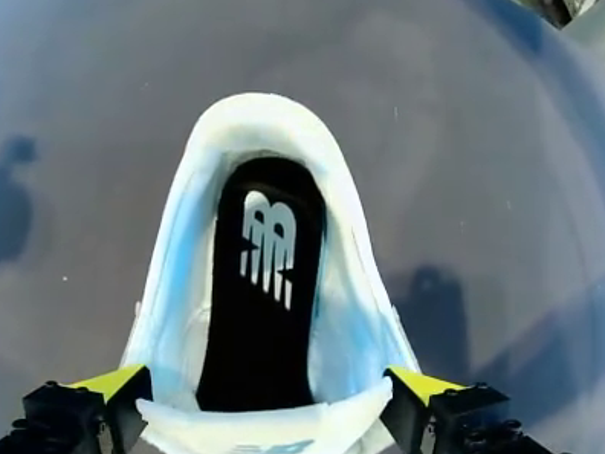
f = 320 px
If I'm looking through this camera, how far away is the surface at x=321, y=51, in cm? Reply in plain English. The camera sees the surface at x=321, y=51 at a depth of 23.1 centimetres.
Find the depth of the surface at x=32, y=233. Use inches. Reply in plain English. The depth of the surface at x=32, y=233 is 7.8 inches.
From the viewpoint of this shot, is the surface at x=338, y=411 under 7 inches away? Yes.
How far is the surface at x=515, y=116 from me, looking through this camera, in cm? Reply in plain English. Looking through the camera, the surface at x=515, y=116 is about 23.7 centimetres away.
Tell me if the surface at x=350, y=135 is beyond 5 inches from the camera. Yes.
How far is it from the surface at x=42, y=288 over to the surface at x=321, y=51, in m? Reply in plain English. distance from the surface at x=42, y=288 to the surface at x=321, y=51 is roughly 0.296 metres
